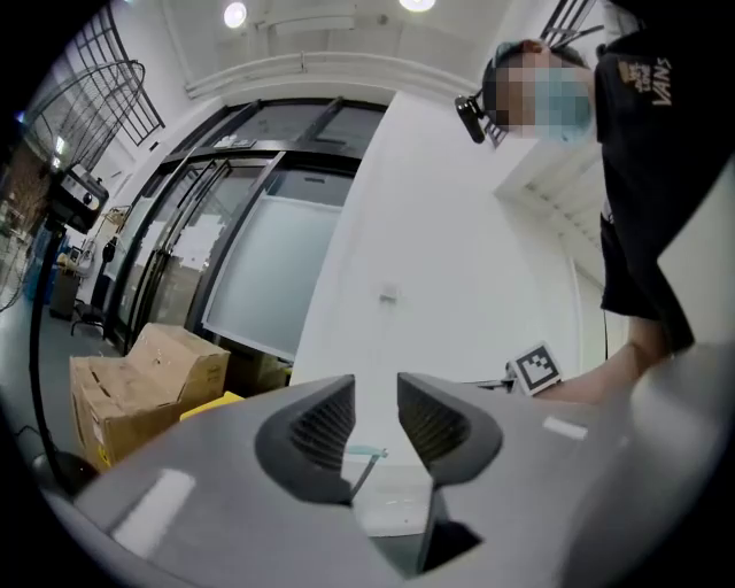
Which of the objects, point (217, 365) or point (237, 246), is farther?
point (237, 246)

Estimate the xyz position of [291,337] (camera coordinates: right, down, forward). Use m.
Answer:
(-0.537, 0.296, 1.097)

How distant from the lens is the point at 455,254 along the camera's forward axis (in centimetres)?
102.1

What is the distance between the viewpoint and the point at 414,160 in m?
1.217

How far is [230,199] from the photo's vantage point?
1.302 metres

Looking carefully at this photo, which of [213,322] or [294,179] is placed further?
[294,179]

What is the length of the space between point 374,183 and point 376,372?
118.5 cm

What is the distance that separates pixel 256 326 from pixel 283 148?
180.3 centimetres

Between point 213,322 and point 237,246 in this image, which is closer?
point 213,322

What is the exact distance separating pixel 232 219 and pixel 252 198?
0.259 metres

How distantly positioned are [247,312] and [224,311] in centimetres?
20.8

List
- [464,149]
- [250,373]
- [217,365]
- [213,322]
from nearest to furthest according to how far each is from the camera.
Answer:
[217,365], [213,322], [250,373], [464,149]

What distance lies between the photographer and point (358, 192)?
3.373 feet

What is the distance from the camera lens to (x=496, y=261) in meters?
1.065

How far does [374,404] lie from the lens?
0.751 metres

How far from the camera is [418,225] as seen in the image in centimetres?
103.6

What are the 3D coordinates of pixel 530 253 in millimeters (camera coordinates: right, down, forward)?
(1367, -346, 1161)

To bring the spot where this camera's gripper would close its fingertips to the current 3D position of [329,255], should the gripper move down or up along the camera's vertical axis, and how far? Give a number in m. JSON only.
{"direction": "up", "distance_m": 0.253}

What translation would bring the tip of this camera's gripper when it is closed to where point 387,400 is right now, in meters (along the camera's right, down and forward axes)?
(0.075, 0.466, 0.654)

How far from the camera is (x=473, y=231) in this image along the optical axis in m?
1.098

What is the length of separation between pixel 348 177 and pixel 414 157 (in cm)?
70.3

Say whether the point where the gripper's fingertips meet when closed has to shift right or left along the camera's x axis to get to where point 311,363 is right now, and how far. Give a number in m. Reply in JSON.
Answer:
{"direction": "left", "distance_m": 0.278}

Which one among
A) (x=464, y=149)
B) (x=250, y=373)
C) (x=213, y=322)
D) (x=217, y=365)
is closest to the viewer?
(x=217, y=365)

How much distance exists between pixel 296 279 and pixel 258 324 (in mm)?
421

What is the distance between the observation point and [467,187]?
4.007 feet

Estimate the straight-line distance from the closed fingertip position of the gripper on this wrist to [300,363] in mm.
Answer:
757

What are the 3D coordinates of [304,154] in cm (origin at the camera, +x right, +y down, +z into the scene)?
(-67.7, -143.7, 144.7)
